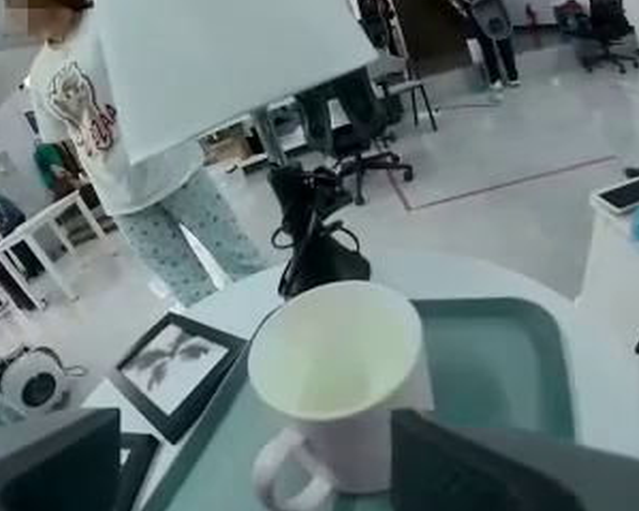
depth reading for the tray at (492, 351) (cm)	22.2
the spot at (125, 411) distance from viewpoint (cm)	25.6
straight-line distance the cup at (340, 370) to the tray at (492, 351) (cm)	14.5
